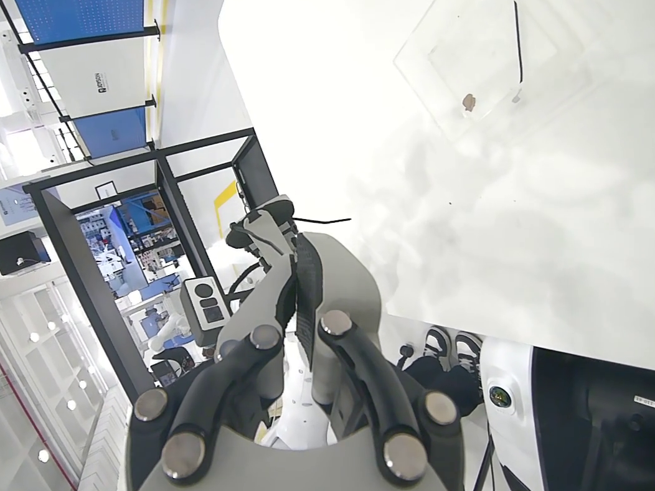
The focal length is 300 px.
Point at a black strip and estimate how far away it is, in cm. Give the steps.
Pixel: (150, 31)
Edges: (19, 49), (158, 29)
Apparent span = √((158 − 19)² + (49 − 29)²) = 140 px
Physical span ≈ 124.0 cm
Distance from the camera = focal length × physical span / apparent span = 300 × 124.0 / 140 = 265.7 cm
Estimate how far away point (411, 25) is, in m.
0.272
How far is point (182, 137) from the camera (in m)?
3.740
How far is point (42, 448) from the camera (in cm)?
351.5
